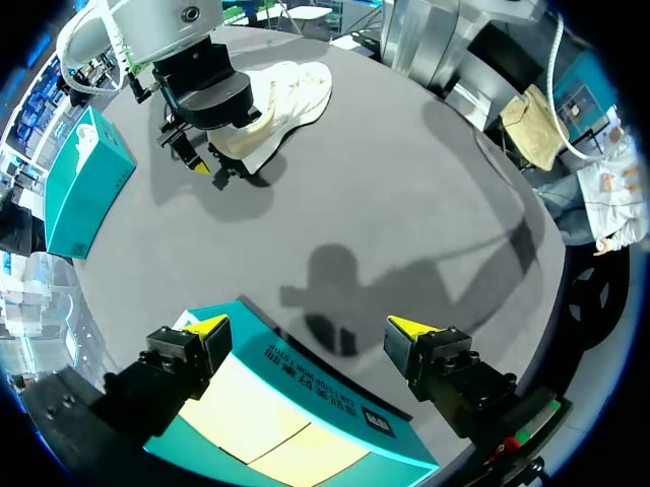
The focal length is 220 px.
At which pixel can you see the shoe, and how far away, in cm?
(289, 85), 26.7 cm

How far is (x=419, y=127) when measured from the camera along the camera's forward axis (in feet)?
1.170

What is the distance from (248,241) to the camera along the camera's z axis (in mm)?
318

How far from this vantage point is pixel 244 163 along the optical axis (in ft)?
1.016

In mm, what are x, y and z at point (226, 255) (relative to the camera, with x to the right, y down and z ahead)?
(-142, 19, 314)

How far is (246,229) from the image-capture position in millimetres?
321

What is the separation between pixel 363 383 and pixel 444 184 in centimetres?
36.7

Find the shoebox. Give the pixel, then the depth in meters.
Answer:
[306,407], 0.153 meters

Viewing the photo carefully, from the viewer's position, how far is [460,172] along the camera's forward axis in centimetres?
33.9

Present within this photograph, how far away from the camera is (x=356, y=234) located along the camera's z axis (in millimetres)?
319

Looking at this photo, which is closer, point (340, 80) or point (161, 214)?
point (161, 214)

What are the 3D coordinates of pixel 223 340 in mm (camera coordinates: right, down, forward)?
(-48, 50, 94)

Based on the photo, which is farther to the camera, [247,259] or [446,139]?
[446,139]

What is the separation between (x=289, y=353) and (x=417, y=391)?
0.222 metres

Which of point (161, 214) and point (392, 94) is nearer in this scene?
point (161, 214)

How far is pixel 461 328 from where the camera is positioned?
28.9cm

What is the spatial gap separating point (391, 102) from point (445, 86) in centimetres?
61.1

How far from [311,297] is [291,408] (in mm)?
170

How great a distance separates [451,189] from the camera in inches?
13.09
